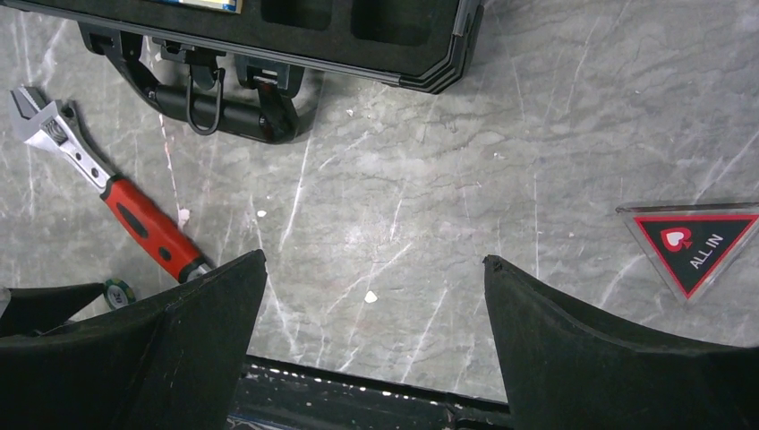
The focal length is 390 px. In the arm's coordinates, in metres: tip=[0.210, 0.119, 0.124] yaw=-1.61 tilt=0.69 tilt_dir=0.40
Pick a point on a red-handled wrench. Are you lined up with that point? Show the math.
Red-handled wrench: at (46, 125)
Where the gripper would land if lowered straight down: (437, 198)
Offset right in the picture ~ -0.340 m
Offset up in the picture ~ 0.046 m
Picture right, in the arm's axes = (cos(yaw), sin(yaw)) = (cos(-1.61), sin(-1.61)) = (-0.039, -0.999)
Picture up, in the arm's axes = (-sin(yaw), cos(yaw)) = (0.999, -0.039)
Move = offset right * picture right + offset up * picture up = -0.340 * (-0.039, -0.999) + 0.046 * (0.999, -0.039) = (0.059, 0.338) m
Goal = tip + move = (0.210, 0.119) + (0.059, 0.338) = (0.269, 0.457) m
Length of the move = sqrt(0.059**2 + 0.338**2) = 0.343 m
Lined up (within 0.02 m)? 0.343 >= 0.02, so no
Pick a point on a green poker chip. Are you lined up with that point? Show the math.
Green poker chip: at (122, 293)
Where the gripper would land if lowered straight down: (437, 198)
Offset right in the picture ~ -0.311 m
Offset up in the picture ~ -0.115 m
Picture right, in the arm's axes = (cos(yaw), sin(yaw)) = (cos(-1.61), sin(-1.61)) = (-0.039, -0.999)
Picture up, in the arm's axes = (-sin(yaw), cos(yaw)) = (0.999, -0.039)
Move = offset right * picture right + offset up * picture up = -0.311 * (-0.039, -0.999) + (-0.115) * (0.999, -0.039) = (-0.103, 0.315) m
Goal = tip + move = (0.210, 0.119) + (-0.103, 0.315) = (0.107, 0.434) m
Length of the move = sqrt((-0.103)**2 + 0.315**2) = 0.331 m
Lined up (within 0.02 m)? 0.331 >= 0.02, so no
